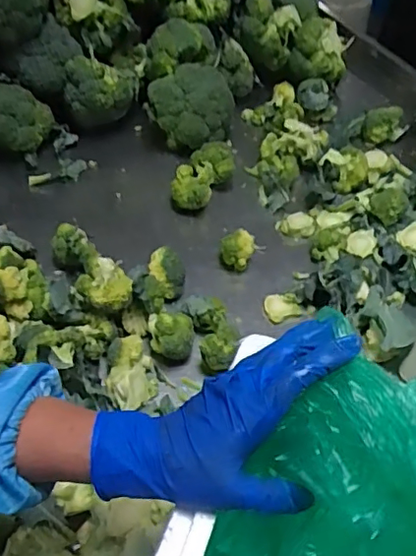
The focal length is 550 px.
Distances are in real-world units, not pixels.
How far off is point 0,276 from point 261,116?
1.981 feet

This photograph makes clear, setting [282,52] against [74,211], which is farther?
[282,52]

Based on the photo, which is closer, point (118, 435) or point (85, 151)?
point (118, 435)

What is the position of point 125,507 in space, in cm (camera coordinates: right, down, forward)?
(-7.7, 21.4, 49.7)

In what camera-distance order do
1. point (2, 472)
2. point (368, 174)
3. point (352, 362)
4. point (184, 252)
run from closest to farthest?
point (2, 472), point (352, 362), point (184, 252), point (368, 174)

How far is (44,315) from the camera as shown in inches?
27.80

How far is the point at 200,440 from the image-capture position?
0.35 m

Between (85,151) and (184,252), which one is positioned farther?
(85,151)

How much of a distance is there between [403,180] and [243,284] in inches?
13.77

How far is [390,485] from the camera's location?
327mm

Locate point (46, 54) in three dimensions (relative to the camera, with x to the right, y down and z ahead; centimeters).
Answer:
(-25.4, -34.8, 92.1)

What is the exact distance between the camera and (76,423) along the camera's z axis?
36.3 centimetres

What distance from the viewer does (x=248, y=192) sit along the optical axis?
95.9 centimetres

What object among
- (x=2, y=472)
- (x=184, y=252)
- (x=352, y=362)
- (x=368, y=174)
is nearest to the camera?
(x=2, y=472)

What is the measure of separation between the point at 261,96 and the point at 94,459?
929 mm

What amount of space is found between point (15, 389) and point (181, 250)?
0.51 m

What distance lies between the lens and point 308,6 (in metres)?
1.24

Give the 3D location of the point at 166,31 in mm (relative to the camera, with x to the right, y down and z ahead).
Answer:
(-68, -401, 968)

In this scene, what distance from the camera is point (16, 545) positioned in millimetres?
505

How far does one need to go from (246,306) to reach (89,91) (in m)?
0.45

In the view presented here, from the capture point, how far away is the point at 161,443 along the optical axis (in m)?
0.35

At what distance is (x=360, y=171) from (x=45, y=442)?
29.05 inches

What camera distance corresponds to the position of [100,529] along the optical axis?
49.5 centimetres
